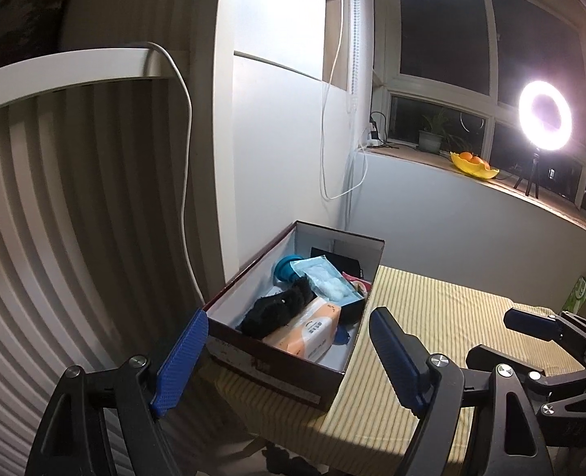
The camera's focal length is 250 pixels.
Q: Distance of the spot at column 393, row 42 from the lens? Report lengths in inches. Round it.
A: Around 43 inches
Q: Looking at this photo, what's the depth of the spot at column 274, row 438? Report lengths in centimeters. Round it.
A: Around 30 centimeters
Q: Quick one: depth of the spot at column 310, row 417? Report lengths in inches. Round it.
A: Around 10 inches
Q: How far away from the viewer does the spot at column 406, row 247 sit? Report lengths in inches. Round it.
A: Around 34 inches
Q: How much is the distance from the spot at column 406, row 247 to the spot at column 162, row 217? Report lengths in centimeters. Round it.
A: Around 81 centimeters
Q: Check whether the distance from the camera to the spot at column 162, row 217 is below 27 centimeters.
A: No
